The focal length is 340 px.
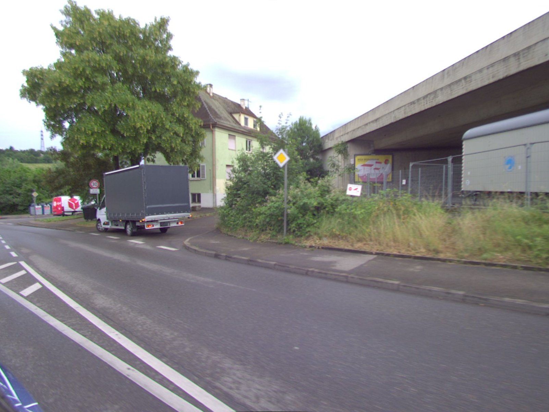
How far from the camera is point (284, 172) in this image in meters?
12.6

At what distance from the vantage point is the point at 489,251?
268 inches

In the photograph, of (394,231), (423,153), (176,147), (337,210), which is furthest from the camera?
(423,153)

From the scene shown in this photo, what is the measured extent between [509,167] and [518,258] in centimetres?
617

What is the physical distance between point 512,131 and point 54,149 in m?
28.4

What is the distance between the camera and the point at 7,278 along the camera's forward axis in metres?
7.63

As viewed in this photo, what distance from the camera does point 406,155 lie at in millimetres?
33849

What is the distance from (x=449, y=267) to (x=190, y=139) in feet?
65.4

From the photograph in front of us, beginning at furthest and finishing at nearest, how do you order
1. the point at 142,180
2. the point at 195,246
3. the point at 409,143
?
the point at 409,143
the point at 142,180
the point at 195,246

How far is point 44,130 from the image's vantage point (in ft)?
68.3

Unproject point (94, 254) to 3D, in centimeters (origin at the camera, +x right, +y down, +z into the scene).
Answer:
(-597, 155, 1136)

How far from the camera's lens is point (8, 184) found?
190 feet

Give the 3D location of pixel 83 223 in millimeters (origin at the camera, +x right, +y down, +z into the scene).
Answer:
(-15798, 1411, 28410)

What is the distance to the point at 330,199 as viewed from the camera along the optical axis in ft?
35.2

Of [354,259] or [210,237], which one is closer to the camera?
[354,259]

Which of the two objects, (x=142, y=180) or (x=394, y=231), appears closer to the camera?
(x=394, y=231)

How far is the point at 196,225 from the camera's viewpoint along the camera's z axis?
21.5 metres

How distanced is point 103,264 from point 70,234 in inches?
522

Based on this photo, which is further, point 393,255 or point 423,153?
point 423,153

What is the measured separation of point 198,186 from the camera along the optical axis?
31.5 meters

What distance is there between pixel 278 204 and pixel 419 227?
456 centimetres

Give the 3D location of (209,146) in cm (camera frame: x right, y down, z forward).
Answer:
(-586, -524, 3080)

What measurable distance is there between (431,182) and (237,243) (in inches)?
1093
